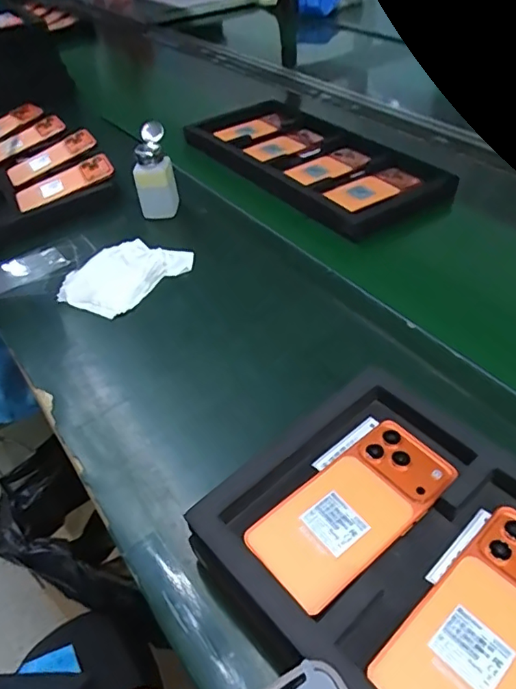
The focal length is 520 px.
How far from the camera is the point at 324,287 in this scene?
2.214ft

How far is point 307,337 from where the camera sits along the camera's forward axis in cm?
61.1

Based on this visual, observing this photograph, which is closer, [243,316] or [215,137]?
[243,316]

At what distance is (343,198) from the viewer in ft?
2.682

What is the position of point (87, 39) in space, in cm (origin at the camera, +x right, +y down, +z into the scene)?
(-66.6, -119.4, 203.4)

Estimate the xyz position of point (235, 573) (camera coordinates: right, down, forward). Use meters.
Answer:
(-0.016, 0.157, 0.356)

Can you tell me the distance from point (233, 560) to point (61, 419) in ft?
0.875

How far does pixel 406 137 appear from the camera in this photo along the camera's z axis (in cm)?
105.0

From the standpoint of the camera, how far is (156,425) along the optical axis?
0.541 m

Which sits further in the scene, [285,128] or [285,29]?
[285,29]

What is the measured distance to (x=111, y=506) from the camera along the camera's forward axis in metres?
0.475

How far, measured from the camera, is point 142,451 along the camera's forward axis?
515 mm

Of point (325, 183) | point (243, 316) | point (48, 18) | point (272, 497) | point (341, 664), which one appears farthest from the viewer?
point (48, 18)

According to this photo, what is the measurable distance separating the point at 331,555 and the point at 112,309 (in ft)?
1.418

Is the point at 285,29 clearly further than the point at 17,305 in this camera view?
Yes

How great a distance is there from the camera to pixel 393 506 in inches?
15.50

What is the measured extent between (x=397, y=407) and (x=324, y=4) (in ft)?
6.193

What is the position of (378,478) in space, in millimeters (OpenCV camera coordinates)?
(96, 106, 412)

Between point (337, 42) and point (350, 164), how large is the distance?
136.1 centimetres

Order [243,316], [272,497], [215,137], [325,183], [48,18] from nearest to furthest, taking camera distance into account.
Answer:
[272,497] < [243,316] < [325,183] < [215,137] < [48,18]

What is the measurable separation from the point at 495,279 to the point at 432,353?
32.7 centimetres

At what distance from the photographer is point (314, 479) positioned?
41.5 cm

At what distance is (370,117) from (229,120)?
30.6cm
